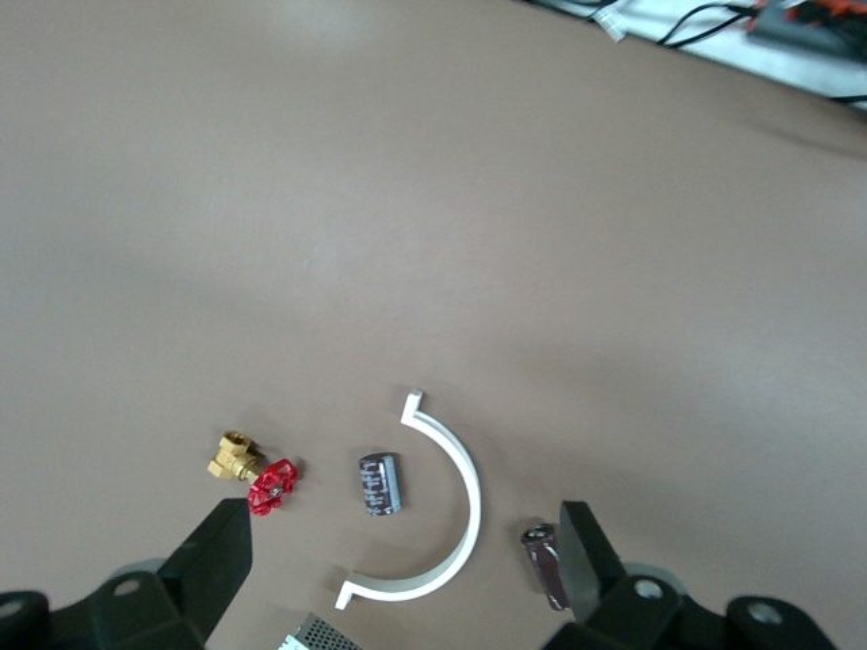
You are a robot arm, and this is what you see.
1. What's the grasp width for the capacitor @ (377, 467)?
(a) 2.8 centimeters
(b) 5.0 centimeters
a
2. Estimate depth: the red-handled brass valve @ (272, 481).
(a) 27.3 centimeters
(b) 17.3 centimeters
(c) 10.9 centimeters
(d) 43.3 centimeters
d
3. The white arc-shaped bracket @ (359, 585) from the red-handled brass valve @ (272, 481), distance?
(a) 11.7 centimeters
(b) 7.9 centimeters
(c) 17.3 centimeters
a
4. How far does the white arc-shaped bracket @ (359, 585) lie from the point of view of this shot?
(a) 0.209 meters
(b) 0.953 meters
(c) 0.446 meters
c
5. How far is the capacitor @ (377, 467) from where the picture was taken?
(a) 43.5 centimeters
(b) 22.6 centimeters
a
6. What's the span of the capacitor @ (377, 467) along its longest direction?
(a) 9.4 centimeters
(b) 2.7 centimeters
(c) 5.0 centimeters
c
